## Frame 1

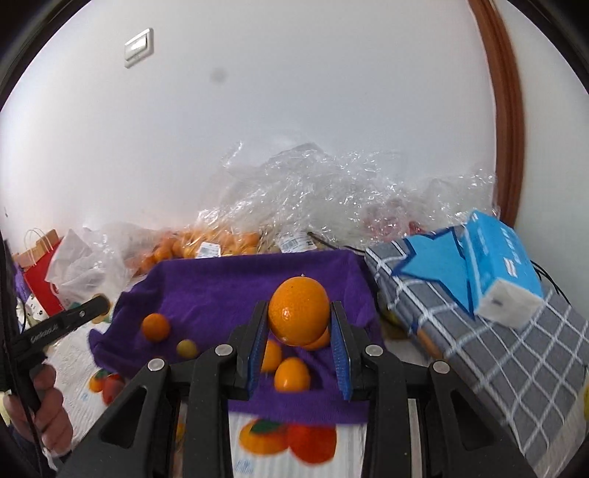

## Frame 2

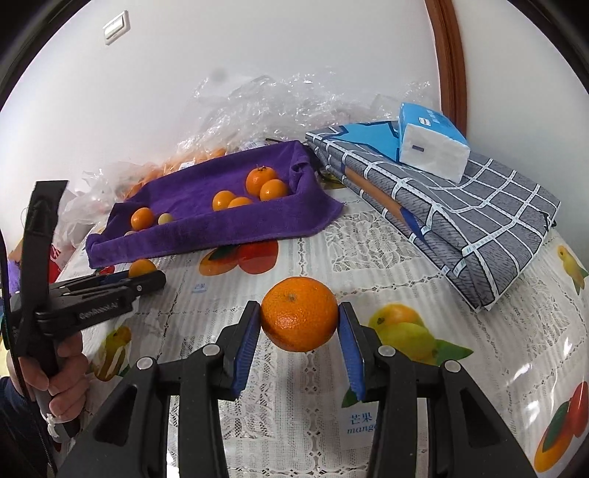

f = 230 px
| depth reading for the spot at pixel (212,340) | 151 mm |
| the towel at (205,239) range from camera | 225 mm |
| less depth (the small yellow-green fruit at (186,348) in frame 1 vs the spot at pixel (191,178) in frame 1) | the small yellow-green fruit at (186,348) in frame 1 |
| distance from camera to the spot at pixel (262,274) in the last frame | 192 mm |
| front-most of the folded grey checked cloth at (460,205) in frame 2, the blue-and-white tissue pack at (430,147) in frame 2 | the folded grey checked cloth |
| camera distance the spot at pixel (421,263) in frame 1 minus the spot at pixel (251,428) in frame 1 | 96 mm |
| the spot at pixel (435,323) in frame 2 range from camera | 128 mm |
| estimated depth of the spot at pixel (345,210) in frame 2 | 239 mm |
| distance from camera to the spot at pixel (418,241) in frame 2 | 173 mm |
